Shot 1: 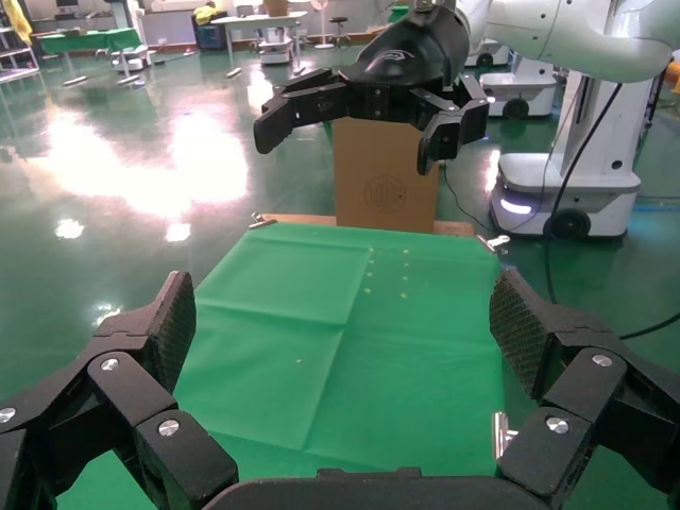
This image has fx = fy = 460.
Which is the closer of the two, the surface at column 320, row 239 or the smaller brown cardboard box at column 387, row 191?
surface at column 320, row 239

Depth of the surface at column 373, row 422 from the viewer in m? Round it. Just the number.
0.70

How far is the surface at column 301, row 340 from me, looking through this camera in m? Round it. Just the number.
0.85

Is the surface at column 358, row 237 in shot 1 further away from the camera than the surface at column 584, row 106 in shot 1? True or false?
false

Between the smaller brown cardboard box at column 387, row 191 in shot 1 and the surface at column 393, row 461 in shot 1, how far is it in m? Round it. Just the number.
1.59

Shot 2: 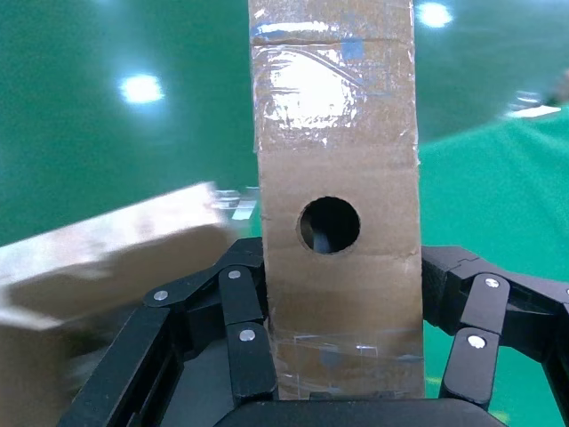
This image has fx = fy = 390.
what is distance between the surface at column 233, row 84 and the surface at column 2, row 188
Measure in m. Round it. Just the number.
0.43

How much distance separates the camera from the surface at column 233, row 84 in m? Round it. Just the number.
0.74

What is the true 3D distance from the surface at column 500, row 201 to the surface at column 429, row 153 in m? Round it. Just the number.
0.16

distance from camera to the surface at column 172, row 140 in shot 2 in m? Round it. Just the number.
0.70

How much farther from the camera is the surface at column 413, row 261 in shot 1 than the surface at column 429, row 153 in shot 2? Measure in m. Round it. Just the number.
0.36

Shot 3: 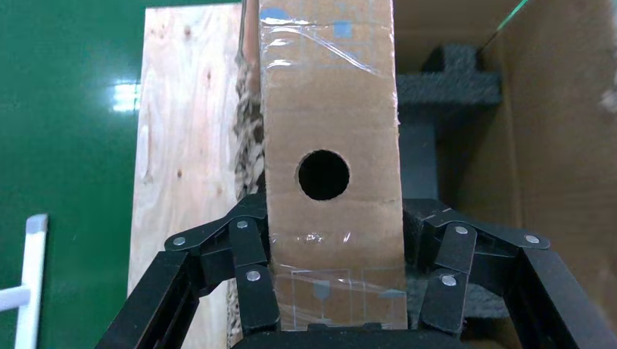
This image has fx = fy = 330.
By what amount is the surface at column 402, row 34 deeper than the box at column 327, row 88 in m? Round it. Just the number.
0.26

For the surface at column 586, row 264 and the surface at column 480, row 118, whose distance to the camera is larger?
surface at column 480, row 118

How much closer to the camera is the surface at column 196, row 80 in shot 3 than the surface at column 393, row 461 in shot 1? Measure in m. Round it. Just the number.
0.14

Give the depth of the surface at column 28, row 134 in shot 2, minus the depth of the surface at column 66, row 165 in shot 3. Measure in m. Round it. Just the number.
0.17

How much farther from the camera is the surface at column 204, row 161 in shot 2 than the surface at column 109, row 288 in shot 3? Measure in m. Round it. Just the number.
0.17

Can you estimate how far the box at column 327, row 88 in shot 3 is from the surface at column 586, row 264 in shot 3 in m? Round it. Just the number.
0.28

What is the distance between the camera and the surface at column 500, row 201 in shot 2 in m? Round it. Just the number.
0.70

